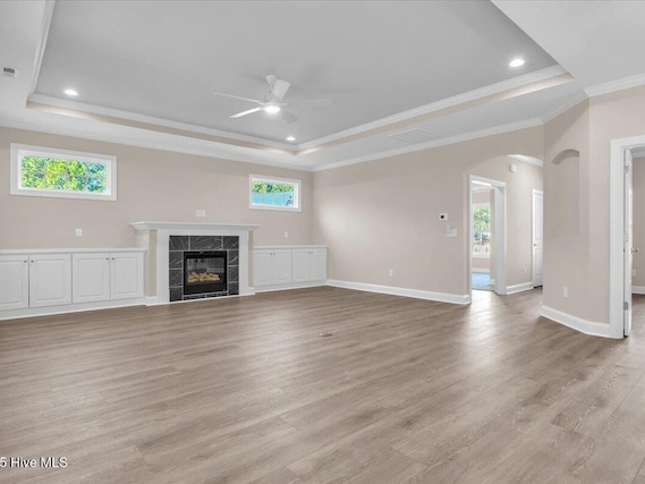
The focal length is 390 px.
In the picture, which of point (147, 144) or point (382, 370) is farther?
point (147, 144)

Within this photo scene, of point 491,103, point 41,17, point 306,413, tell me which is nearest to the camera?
point 306,413

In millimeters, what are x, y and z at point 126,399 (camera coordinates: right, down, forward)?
(-1289, 1037, 2551)

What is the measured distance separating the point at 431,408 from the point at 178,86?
4.41 meters

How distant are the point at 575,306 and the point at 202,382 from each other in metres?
4.11

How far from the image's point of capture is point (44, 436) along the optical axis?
2070 millimetres

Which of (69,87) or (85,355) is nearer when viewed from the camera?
(85,355)

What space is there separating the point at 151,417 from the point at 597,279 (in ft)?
14.5

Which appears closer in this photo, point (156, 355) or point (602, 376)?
point (602, 376)

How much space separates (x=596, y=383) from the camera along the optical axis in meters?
2.78

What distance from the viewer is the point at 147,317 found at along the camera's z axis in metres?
5.14

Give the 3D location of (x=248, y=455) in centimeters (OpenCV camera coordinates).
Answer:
(-36, 104, 189)

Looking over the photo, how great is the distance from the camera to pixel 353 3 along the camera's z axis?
3.02 m

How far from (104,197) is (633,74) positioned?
6961 mm

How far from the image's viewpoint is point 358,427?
216 cm

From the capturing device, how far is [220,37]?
3540 mm

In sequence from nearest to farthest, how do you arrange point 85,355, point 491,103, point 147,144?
point 85,355 → point 491,103 → point 147,144

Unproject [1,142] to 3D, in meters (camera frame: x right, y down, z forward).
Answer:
(-4.40, -1.37, 5.34)

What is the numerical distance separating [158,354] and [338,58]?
3.37 metres

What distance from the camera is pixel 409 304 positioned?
6.09m

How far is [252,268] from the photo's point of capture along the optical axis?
7.37 m

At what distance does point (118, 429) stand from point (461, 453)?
1839 millimetres

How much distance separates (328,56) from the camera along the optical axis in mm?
3881
